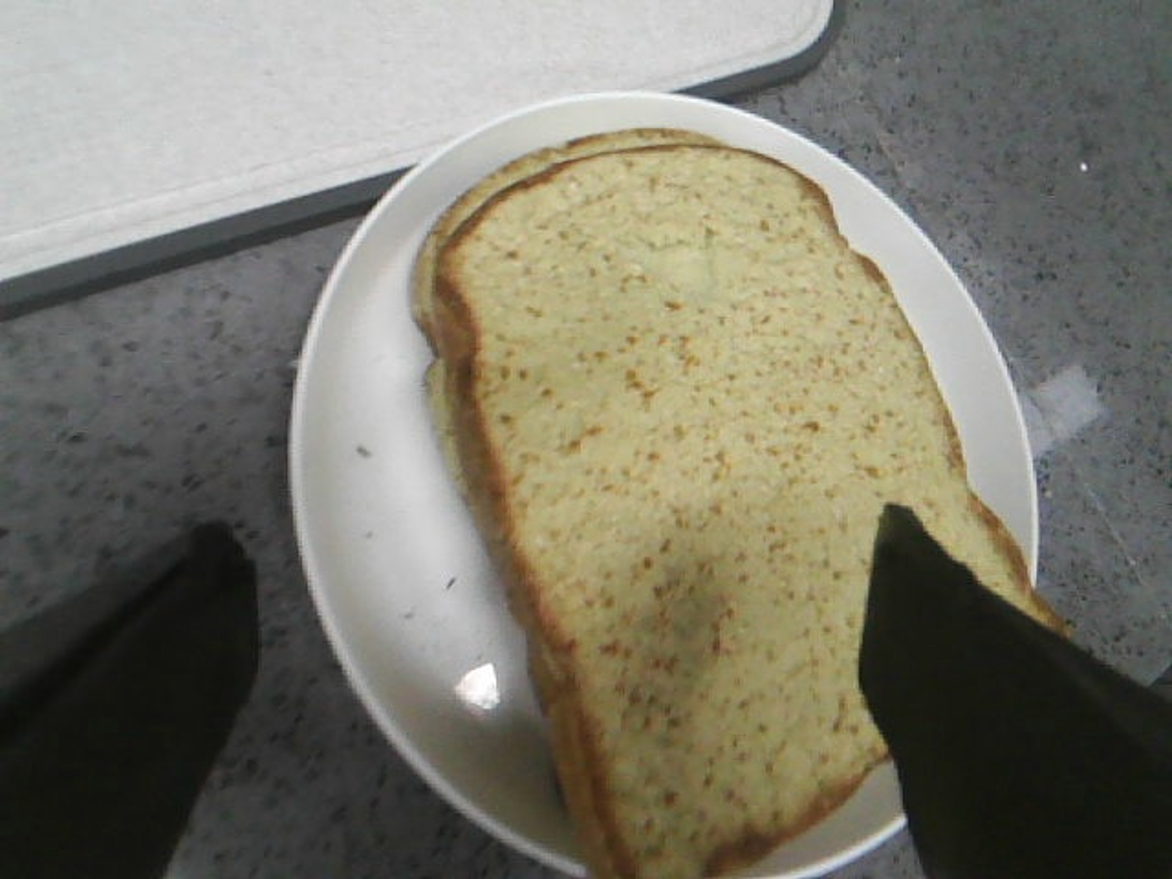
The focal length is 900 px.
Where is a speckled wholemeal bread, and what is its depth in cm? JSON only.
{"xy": [696, 477], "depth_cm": 18.0}
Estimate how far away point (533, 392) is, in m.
0.17
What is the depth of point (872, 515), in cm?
19.1
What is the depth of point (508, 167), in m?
0.20
